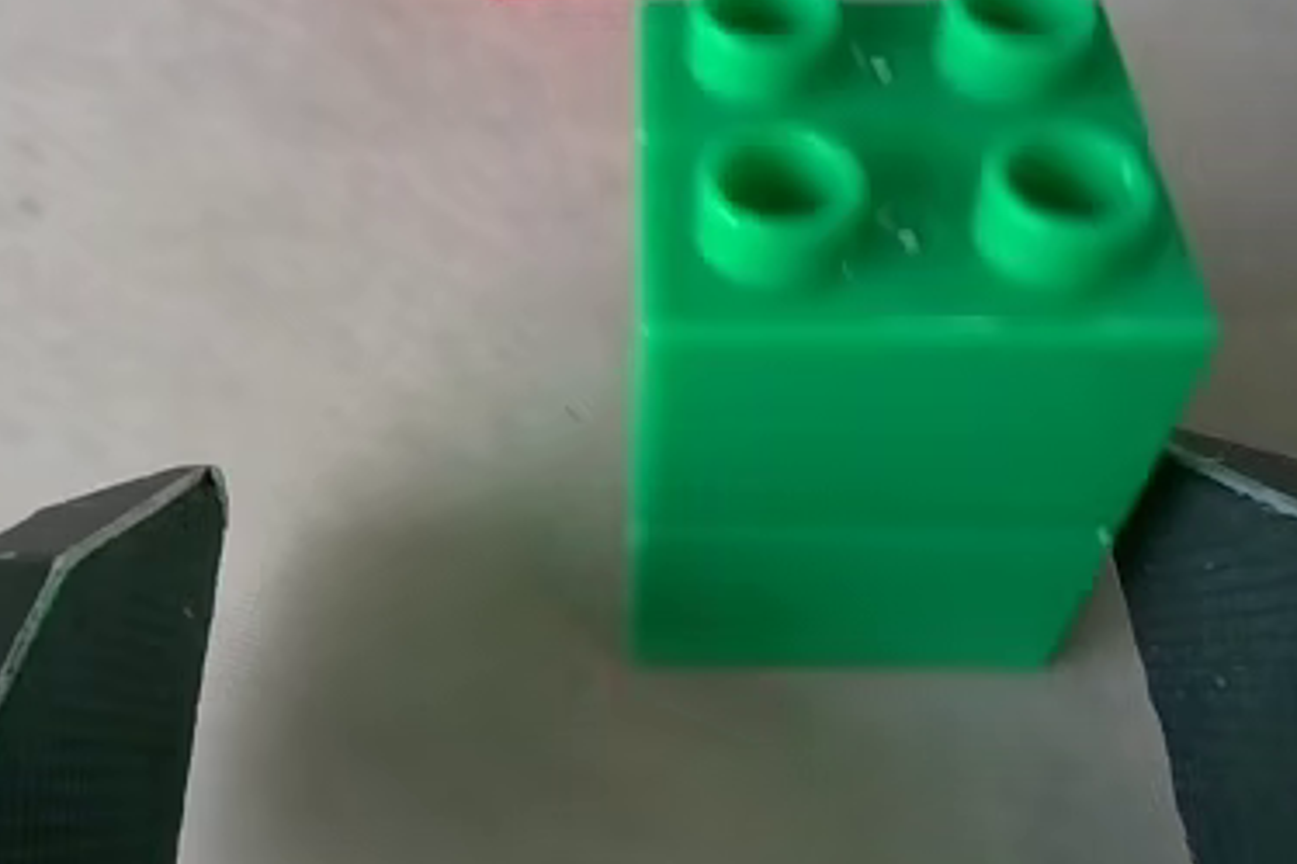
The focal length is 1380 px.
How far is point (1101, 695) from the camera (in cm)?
10.4
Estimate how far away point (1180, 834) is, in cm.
9.7
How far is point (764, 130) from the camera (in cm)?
8.4
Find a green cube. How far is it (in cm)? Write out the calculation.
Location: (927, 320)
Edge pixels: (638, 309), (1210, 318)
Size in the image = sqrt((1210 - 638)^2 + (318 - 309)^2) = 572 px
Real size: about 3.2 cm
Distance from the camera = focal length * real size / size in the image = 1380 * 3.2 / 572 = 7.7 cm
